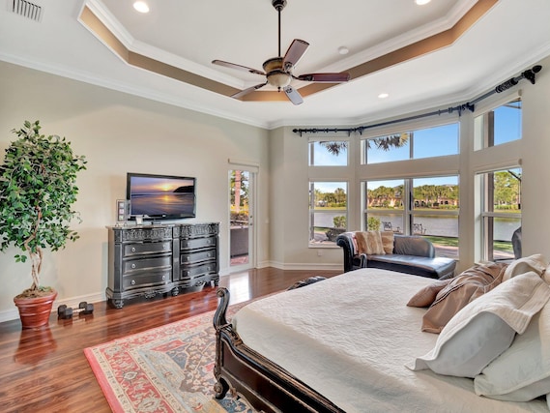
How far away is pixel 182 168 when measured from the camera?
4760mm

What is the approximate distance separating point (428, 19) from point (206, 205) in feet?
13.4

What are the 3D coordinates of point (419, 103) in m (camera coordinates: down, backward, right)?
(-1.81, -4.92, 2.53)

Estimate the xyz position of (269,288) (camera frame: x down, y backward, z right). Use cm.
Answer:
(133, -456, -9)

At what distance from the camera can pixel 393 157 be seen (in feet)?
17.9

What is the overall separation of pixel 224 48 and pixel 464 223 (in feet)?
14.7

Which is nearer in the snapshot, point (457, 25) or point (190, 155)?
point (457, 25)

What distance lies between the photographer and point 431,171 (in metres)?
4.95

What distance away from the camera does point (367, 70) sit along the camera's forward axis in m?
3.77

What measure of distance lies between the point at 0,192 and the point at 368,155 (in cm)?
564

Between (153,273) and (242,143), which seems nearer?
(153,273)

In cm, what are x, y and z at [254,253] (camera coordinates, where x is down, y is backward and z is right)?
(101, -602, -43)

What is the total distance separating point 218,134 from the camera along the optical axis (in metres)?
5.29

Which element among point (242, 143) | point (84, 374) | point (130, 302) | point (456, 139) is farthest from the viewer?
point (242, 143)

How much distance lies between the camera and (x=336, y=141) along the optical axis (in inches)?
235

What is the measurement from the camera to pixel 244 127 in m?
5.75

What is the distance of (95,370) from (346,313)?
6.77 ft

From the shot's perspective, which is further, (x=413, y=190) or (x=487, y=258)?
(x=413, y=190)

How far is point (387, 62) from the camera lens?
141 inches

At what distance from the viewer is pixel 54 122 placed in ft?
11.6

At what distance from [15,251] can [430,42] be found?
5.37m

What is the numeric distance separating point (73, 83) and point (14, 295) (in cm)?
268

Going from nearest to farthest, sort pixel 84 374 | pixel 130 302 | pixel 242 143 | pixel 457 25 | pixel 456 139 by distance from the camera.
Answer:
pixel 84 374 < pixel 457 25 < pixel 130 302 < pixel 456 139 < pixel 242 143
